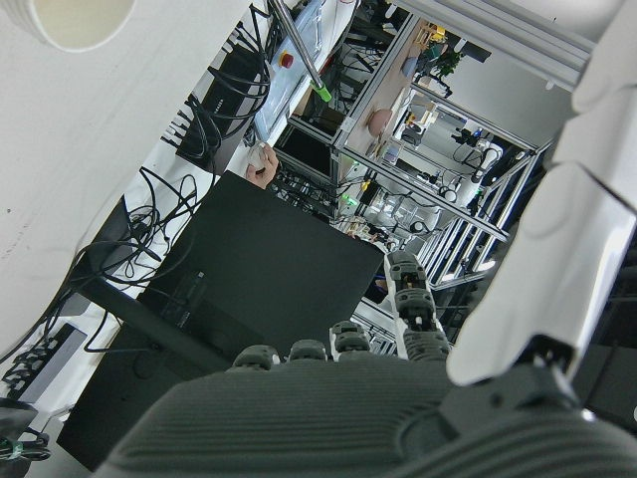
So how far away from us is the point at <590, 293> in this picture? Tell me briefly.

The camera is 7.5 centimeters from the point at <590, 293>.

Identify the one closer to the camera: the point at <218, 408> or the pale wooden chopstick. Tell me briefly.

I don't see a pale wooden chopstick.

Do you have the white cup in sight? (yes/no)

yes

